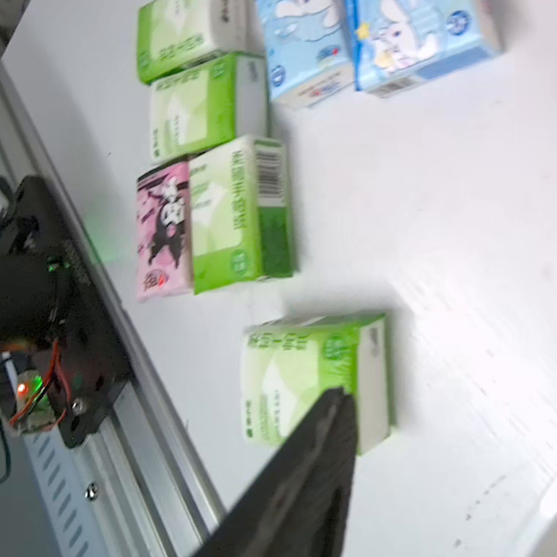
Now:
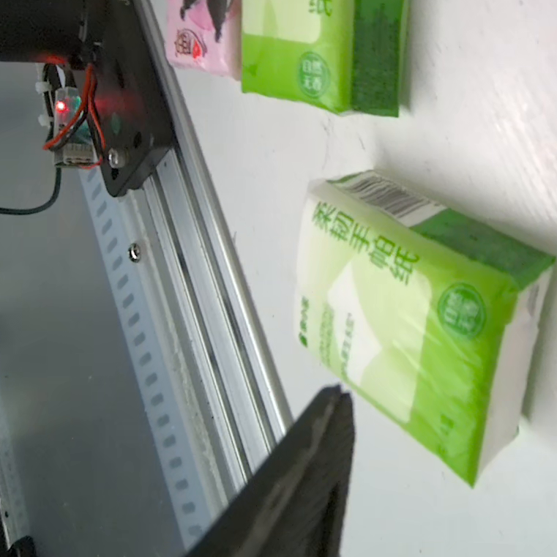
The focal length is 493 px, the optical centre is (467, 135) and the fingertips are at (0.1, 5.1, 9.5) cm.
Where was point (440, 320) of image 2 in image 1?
[324, 358]
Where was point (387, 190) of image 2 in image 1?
[291, 319]
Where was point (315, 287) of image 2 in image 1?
[253, 388]
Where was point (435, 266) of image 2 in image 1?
[318, 333]
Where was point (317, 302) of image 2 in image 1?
[255, 398]
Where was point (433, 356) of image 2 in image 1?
[323, 383]
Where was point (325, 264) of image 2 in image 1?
[258, 368]
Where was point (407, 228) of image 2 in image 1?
[303, 326]
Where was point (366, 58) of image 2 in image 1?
[269, 245]
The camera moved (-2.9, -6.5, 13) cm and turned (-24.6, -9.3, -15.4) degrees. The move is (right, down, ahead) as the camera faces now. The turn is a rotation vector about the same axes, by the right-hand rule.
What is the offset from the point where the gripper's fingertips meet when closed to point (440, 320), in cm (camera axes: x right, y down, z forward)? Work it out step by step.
Match in image 1: (324, 358)
Lens distortion: small
Without the rotation = (324, 358) rotated by (24.6, 9.3, 15.4) degrees = (394, 101)
Shift in y = 101 - 320 = -219 px
Pixels from centre = 101 - 135 = -34 px
Depth = (focal length * move down - pixels from centre * move ahead) / shift = (493 * (-6.5) - (-34) * 13) / (-219) = (-3204.5 - (-442)) / (-219) = -2762.5 / (-219) = 12.6 cm
Right of the camera ~ -0.7 cm
Down from the camera ~ 4.4 cm
From the fingertips = (right, down, depth) - fingertips = (-0.7, 4.4, 12.6) - (0.1, 5.1, 9.5) = (-0.8, -0.7, 3.1) cm
Between the fingers? no
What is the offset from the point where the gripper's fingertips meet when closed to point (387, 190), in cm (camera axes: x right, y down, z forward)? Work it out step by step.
Match in image 1: (291, 319)
Lens distortion: small, but non-square pixels can throw off triangulation
Depth ~ 15.7 cm
Right of the camera ~ -2.6 cm
Down from the camera ~ 1.6 cm
From the fingertips = (right, down, depth) - fingertips = (-2.6, 1.6, 15.7) - (0.1, 5.1, 9.5) = (-2.7, -3.5, 6.2) cm
Between the fingers? no
